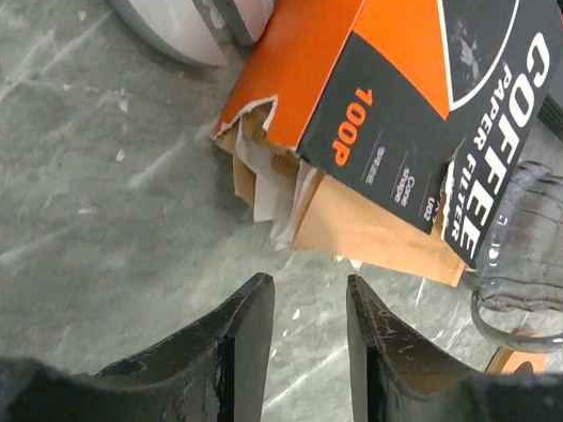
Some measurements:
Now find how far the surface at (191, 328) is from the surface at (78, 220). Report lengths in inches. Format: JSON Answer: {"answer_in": 3}
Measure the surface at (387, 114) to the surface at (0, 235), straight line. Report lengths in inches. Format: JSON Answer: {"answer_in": 5}
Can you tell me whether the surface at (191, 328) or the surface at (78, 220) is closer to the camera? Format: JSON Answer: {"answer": "surface at (191, 328)"}
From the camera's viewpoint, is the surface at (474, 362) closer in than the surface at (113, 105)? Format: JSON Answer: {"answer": false}
